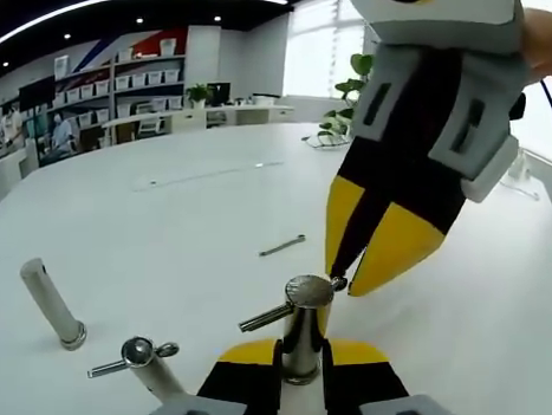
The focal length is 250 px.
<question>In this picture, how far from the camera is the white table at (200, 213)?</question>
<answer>29.3 centimeters.</answer>
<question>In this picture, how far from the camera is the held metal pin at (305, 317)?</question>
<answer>9.1 centimeters.</answer>
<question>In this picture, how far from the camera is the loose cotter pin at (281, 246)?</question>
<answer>23.3 centimeters.</answer>
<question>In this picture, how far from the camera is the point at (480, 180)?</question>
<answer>7.0 centimeters.</answer>
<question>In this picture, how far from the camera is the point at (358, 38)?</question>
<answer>258.3 centimeters.</answer>
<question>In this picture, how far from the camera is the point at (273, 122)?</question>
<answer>328.2 centimeters.</answer>
